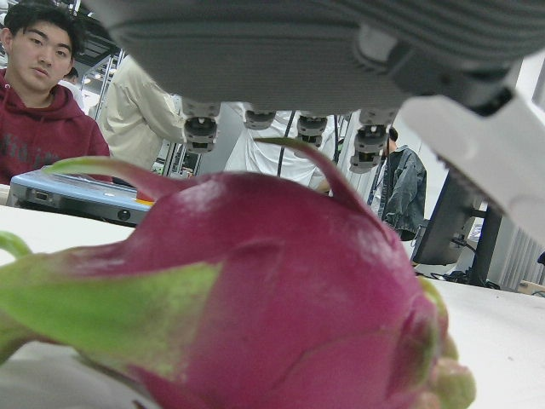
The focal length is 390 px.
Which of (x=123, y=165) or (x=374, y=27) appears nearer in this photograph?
(x=374, y=27)

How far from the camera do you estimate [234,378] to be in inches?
3.21

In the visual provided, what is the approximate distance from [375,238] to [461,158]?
0.087ft

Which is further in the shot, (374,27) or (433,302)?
(433,302)

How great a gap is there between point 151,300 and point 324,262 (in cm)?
3.9

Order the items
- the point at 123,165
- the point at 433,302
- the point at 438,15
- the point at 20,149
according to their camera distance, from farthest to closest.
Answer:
the point at 20,149
the point at 123,165
the point at 433,302
the point at 438,15

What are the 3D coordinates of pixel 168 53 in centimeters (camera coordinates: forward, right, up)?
(8.8, -2.4, 3.4)

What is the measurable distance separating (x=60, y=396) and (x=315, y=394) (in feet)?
0.33

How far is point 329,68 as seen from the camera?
8.9cm

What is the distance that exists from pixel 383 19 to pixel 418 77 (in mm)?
17

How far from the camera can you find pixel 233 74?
0.312 feet

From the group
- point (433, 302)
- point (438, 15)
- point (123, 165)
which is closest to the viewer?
point (438, 15)

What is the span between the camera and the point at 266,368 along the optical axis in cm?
8.1

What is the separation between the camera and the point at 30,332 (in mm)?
97

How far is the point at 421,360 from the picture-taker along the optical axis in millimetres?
87

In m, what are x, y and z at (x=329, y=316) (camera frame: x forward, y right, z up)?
(0.082, 0.012, -0.024)

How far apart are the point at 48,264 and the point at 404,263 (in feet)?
0.28

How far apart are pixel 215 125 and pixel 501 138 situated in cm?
13.8

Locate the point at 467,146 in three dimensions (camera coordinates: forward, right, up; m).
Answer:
(0.086, 0.042, 0.012)

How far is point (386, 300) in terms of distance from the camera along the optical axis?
8.6 centimetres

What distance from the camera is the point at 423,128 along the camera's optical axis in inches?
3.58

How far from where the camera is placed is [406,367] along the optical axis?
0.09 meters
